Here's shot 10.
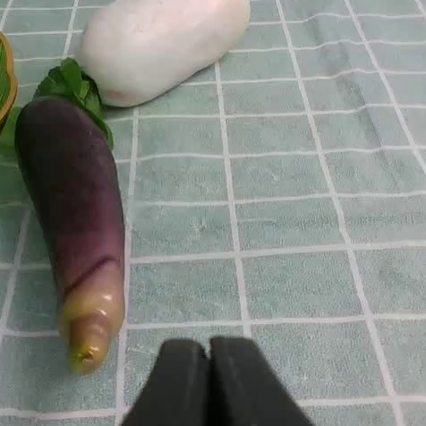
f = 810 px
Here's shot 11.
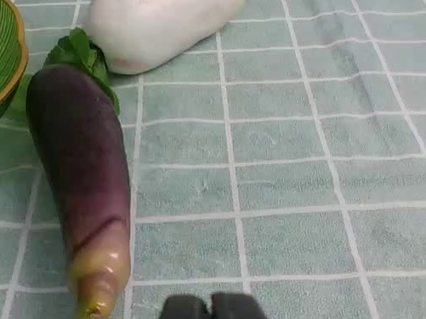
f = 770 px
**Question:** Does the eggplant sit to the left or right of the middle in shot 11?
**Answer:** left

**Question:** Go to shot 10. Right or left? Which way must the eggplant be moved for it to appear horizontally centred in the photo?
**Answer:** right

